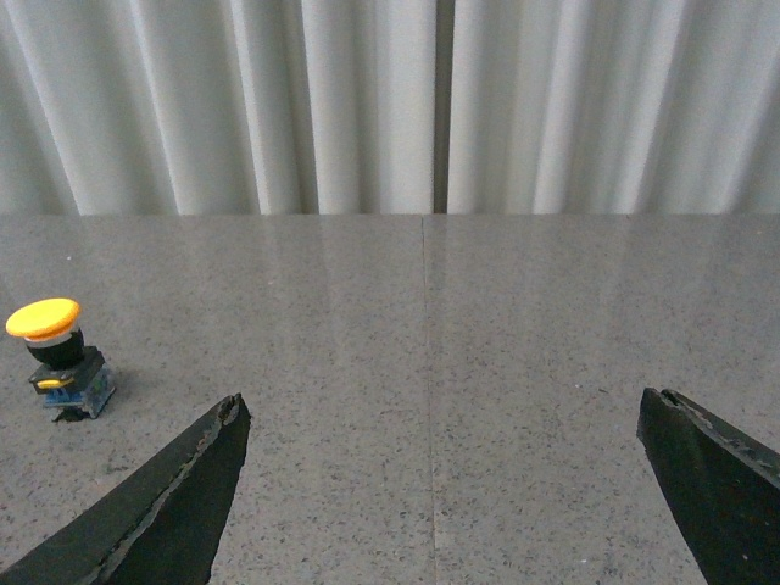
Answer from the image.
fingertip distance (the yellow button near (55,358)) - 0.294m.
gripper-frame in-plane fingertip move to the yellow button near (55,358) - Left: 0.217m, down: 0.113m.
